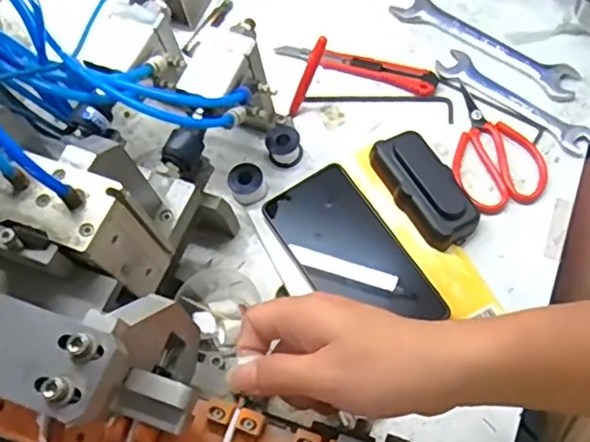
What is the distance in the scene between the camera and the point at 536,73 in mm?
554

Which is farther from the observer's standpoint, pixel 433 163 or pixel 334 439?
pixel 433 163

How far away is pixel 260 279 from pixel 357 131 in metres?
0.162

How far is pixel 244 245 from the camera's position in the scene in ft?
1.708

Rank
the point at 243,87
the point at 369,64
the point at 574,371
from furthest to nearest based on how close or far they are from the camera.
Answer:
the point at 369,64 → the point at 243,87 → the point at 574,371

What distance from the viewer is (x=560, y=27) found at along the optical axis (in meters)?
0.572

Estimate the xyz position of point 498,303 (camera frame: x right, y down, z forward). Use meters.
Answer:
(0.162, 0.065, 0.470)

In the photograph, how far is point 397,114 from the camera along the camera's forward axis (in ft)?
1.819

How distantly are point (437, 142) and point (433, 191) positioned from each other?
7.0cm

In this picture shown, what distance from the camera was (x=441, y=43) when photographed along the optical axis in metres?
0.582

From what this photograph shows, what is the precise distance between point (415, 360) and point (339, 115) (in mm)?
316

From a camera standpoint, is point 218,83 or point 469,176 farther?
point 469,176

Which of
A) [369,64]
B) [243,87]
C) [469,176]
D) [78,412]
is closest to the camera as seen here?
[78,412]

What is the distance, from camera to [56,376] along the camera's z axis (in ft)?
0.916

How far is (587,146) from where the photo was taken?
51.4 cm

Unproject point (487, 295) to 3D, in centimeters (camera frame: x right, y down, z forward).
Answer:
(15.4, 5.9, 47.3)

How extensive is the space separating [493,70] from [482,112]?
4.7 cm

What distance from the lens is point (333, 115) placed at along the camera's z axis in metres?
0.565

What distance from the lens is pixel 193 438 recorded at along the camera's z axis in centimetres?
33.4

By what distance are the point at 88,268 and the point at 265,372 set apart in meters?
0.112

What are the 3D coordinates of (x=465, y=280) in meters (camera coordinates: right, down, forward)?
(0.136, 0.047, 0.478)

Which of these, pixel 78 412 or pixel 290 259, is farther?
pixel 290 259

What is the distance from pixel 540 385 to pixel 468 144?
0.264 metres
